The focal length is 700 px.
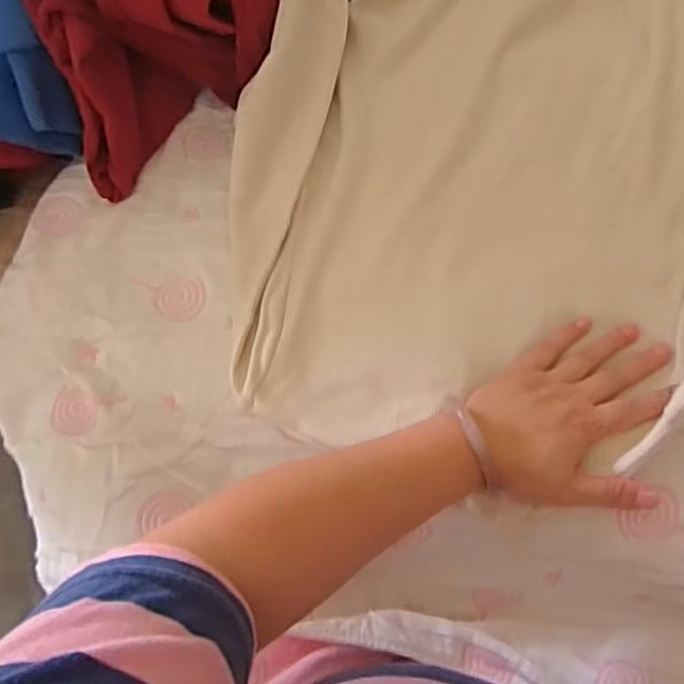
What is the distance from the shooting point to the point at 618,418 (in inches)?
18.02

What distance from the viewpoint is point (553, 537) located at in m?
0.482

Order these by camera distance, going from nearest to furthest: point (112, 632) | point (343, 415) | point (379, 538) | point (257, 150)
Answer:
point (112, 632)
point (379, 538)
point (343, 415)
point (257, 150)

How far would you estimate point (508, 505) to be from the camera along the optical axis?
474 mm

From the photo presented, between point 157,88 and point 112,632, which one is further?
point 157,88

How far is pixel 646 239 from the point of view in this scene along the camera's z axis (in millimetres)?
514

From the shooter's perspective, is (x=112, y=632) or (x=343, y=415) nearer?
(x=112, y=632)

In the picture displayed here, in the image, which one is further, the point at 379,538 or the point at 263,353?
the point at 263,353

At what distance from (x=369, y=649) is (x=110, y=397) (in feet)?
0.867

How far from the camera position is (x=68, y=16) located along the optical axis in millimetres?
507

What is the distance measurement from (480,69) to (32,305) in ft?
1.328

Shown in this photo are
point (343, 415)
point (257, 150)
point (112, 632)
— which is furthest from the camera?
point (257, 150)

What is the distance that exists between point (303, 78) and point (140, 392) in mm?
279

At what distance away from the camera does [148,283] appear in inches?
22.01

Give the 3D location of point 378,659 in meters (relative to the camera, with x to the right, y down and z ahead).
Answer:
(0.027, 0.220, 0.489)

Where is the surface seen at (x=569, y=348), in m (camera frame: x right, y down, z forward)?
(0.166, 0.005, 0.492)

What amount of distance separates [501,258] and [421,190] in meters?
0.088

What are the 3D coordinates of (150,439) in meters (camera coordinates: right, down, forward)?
(-0.138, 0.071, 0.531)

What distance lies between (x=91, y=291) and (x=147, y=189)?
99 mm

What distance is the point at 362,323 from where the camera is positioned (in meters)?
0.522

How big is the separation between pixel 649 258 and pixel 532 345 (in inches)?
4.55

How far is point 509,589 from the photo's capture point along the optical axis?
0.520m

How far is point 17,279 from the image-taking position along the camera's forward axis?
55.9 centimetres
